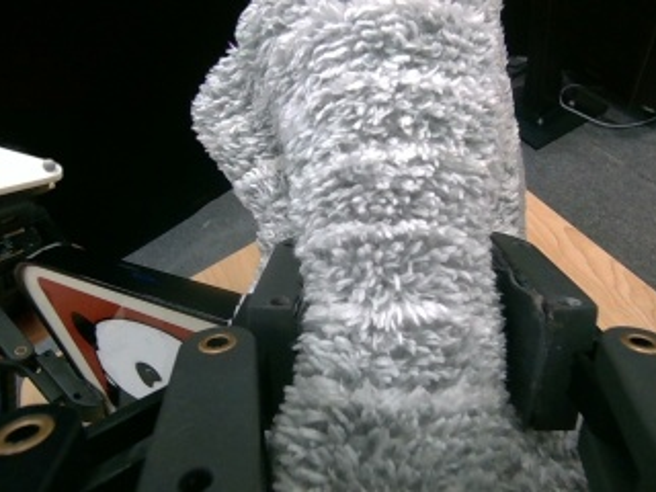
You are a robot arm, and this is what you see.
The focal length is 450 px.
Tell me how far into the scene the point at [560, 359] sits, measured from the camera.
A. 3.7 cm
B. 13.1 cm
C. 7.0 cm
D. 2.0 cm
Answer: C
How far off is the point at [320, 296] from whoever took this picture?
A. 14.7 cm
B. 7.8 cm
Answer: B
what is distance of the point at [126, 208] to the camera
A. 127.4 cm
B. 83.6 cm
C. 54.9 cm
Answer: A
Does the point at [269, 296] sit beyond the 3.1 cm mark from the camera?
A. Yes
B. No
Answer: A
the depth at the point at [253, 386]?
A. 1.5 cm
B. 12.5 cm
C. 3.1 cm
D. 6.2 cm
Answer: D
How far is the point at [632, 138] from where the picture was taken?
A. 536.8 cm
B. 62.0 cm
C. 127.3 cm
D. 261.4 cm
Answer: C
